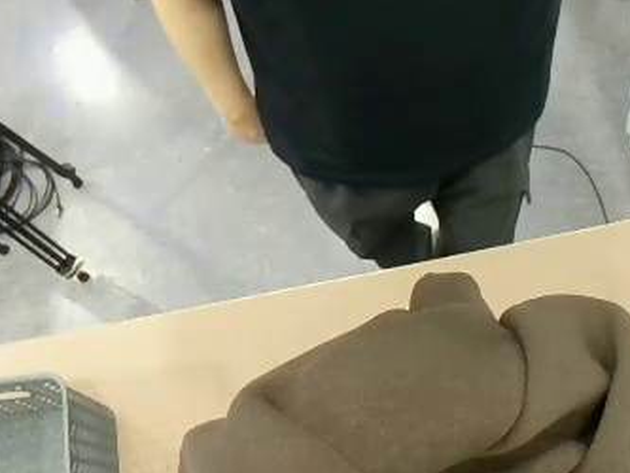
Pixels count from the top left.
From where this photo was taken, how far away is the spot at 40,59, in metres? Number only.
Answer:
2.13
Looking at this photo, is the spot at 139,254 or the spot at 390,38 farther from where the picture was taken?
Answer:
spot at 139,254
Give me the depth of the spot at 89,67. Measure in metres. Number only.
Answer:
2.07
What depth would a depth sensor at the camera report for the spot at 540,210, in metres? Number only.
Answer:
1.65
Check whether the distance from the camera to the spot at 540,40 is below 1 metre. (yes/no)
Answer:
yes
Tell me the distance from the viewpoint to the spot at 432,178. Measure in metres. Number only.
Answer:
0.81
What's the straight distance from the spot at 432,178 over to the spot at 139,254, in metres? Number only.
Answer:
1.15
